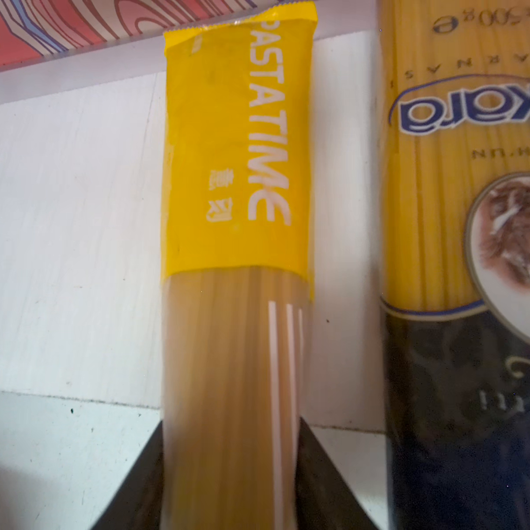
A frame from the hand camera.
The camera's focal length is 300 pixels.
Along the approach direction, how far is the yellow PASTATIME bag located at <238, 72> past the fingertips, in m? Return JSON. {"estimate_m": 0.103}
